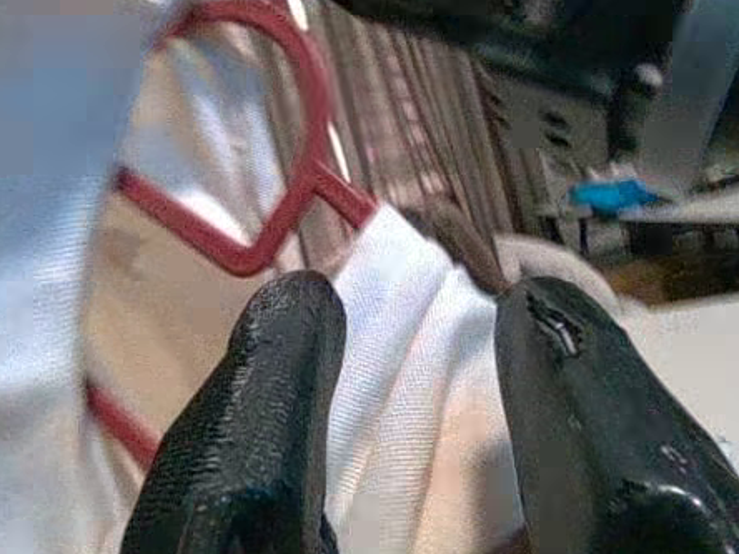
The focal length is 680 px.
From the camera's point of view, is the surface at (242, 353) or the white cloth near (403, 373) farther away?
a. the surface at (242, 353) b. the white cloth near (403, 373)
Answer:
b.
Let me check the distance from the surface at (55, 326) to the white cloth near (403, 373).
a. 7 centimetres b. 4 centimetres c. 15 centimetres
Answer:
a.
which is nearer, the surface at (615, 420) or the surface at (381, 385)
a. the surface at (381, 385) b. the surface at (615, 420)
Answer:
b.
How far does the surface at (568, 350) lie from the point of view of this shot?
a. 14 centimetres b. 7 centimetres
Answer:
b.
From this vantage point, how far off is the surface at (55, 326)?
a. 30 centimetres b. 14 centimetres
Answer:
b.
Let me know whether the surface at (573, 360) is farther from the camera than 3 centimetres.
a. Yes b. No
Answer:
a.
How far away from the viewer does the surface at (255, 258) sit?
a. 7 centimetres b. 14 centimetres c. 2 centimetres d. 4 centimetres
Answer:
b.
